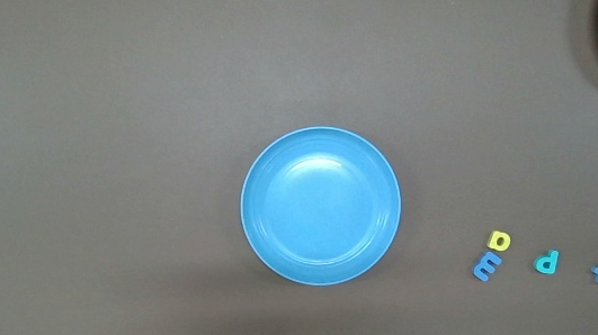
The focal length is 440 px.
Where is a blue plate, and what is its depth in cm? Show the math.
Location: (319, 196)
Endpoints: (241, 206), (400, 206)
Size in pixels = 400 - 241 = 159 px
True size ~ 19.6 cm
Distance = focal length * true size / size in pixels = 440 * 19.6 / 159 = 54.2 cm
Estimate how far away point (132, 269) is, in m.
0.58
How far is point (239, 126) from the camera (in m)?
0.55
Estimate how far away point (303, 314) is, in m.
0.58
